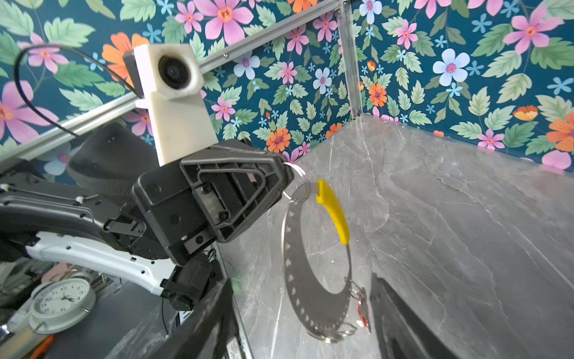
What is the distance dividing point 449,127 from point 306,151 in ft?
1.642

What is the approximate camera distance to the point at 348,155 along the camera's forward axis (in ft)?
2.285

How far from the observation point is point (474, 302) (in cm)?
33.3

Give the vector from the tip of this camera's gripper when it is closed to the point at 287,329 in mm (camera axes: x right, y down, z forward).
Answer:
(-25, 232, 293)

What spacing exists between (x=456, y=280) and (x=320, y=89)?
2.236 feet

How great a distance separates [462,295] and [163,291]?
51.7 centimetres

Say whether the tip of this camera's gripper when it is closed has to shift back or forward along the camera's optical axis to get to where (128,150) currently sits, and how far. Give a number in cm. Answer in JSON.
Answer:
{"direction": "forward", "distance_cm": 9.6}

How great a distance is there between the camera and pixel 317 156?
748 mm

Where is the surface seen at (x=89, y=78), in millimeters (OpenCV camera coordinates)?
(-478, -200, 454)

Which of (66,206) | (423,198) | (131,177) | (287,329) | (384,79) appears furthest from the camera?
(384,79)

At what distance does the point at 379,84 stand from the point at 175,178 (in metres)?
0.785

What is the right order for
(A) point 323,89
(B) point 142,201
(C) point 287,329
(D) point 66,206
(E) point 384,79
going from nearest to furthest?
1. (B) point 142,201
2. (D) point 66,206
3. (C) point 287,329
4. (E) point 384,79
5. (A) point 323,89

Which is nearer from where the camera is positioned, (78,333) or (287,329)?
(287,329)

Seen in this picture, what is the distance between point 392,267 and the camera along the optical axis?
407mm

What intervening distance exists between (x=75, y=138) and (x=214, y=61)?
368 mm

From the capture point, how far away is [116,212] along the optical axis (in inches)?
9.37

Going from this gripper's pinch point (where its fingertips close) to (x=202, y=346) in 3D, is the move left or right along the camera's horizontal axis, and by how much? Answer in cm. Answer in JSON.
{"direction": "left", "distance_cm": 3.3}

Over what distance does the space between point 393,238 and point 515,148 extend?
391mm

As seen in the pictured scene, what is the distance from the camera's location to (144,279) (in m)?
0.346

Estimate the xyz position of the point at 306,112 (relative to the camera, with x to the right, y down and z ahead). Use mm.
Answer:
(22, -224, 800)

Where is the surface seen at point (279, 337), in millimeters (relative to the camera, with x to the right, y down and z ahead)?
(-40, 293, 383)

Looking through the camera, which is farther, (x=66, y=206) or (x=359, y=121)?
(x=359, y=121)

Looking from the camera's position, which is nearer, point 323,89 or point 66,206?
point 66,206

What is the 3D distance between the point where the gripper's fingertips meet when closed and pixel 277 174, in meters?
0.053

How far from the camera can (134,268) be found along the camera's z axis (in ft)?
1.129

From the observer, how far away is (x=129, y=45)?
1.538 feet

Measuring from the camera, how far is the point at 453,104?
0.576m
